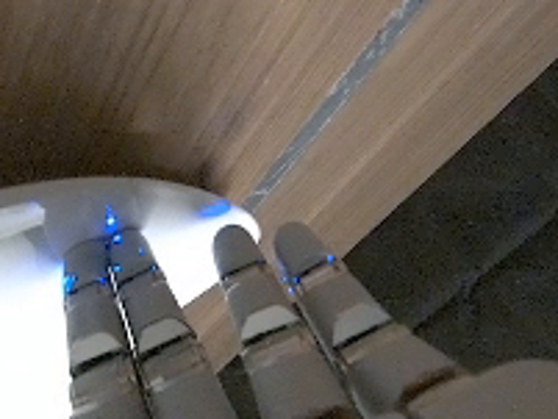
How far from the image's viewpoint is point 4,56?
0.096 metres

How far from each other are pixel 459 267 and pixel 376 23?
0.391 meters

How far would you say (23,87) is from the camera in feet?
0.341

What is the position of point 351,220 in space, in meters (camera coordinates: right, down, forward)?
(0.031, 0.006, 0.318)

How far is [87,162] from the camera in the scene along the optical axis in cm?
13.3

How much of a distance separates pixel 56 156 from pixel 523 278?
0.449 metres

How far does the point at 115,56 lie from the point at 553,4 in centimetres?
18.9

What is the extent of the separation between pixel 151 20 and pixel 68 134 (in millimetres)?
26

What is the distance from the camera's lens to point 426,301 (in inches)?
22.14

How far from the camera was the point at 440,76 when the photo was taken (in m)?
0.238

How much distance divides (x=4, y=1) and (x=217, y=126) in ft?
0.253

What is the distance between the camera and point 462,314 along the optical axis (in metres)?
0.545

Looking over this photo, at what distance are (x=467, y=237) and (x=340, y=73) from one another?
37.5 centimetres

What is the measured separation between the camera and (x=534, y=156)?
0.492 metres

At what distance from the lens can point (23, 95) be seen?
0.346 feet

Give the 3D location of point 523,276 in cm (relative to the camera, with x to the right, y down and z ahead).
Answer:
(17.2, 4.9, 51.2)

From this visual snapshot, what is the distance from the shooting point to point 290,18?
0.146m

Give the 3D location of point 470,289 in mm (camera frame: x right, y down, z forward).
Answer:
(144, 62, 538)
